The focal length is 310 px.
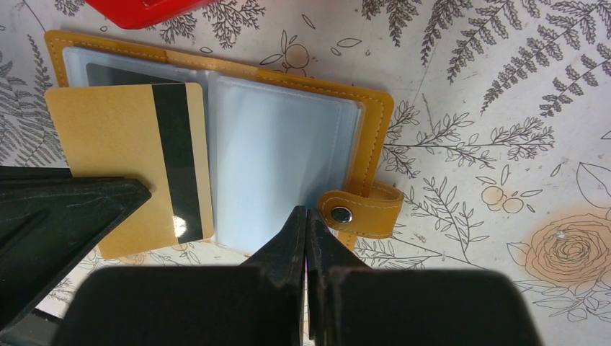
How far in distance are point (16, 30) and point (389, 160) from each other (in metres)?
0.189

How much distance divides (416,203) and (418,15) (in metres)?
0.080

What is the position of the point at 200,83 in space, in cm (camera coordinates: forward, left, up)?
(13.5, 4.7, 4.0)

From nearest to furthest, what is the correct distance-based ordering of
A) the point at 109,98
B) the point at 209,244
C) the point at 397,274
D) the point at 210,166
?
the point at 397,274 → the point at 109,98 → the point at 210,166 → the point at 209,244

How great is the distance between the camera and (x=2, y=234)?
0.371 ft

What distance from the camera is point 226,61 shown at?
5.22 inches

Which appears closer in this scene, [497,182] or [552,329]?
[497,182]

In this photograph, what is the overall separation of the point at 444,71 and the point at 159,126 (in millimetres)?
119

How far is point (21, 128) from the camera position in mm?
177

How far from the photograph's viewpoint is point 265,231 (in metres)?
0.164

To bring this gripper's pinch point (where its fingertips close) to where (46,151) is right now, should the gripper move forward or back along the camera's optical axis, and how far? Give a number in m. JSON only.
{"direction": "forward", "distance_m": 0.031}

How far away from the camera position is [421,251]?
0.522ft

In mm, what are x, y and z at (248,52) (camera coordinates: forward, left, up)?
(132, 26, 53)

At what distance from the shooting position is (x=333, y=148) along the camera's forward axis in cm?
13.4

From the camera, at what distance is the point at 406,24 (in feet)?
0.381

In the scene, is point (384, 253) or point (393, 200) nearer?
point (393, 200)

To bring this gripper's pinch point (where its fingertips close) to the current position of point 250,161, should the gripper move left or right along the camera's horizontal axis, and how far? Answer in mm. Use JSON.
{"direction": "left", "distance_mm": 26}

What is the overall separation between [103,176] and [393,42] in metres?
0.131

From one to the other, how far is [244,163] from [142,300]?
0.118 metres

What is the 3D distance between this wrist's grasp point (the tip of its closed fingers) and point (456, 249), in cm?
7.7

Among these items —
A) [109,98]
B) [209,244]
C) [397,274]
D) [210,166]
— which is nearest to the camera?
[397,274]

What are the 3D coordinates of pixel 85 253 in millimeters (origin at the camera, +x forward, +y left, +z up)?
(132, 95, -33)

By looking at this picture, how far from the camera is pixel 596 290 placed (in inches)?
5.87

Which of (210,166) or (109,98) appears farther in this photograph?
(210,166)

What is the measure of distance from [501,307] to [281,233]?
3.28 inches

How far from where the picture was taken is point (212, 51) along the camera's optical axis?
0.135 metres

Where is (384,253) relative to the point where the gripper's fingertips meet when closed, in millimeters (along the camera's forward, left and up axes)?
(15, -41, -22)
